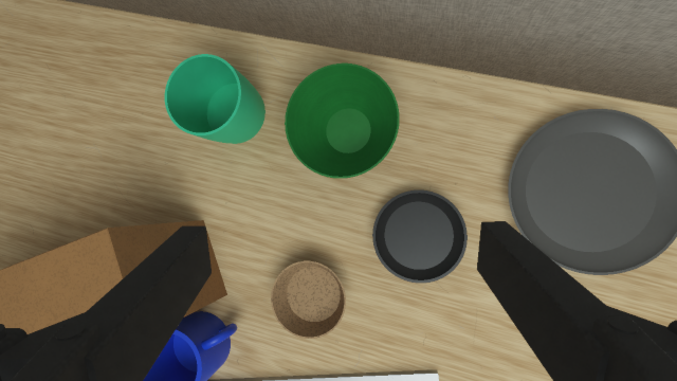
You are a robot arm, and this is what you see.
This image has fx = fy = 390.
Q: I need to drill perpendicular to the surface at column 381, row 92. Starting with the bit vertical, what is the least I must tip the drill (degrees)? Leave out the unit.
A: 62
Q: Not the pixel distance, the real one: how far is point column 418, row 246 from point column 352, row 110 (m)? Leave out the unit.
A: 0.168
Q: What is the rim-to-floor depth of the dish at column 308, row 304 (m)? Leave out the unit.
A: 0.026
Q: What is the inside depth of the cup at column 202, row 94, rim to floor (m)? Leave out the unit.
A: 0.076
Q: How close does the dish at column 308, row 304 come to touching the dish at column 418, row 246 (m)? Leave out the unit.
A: 0.048
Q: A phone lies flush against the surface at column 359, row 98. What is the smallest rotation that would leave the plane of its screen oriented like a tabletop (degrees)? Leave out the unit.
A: 60
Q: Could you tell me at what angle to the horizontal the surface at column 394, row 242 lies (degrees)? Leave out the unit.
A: 0
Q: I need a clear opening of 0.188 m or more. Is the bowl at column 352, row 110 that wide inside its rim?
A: No
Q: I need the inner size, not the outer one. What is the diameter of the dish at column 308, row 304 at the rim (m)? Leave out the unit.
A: 0.079
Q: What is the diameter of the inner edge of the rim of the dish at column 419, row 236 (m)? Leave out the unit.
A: 0.093
